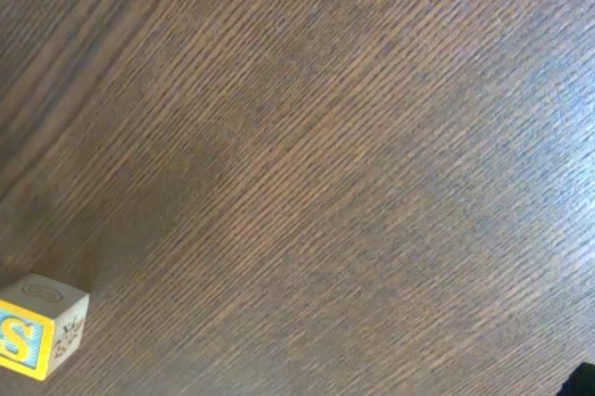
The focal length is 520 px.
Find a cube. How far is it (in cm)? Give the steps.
Position in the image: (34, 318)
Endpoints: (16, 371), (49, 278)
Size in the image = sqrt((49 - 16)**2 + (371 - 278)**2) = 99 px
Real size ~ 4.2 cm
Depth = focal length * real size / size in the image = 520 * 4.2 / 99 = 22.1 cm
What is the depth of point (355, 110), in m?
0.197
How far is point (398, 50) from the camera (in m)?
0.189
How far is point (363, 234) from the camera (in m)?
0.209
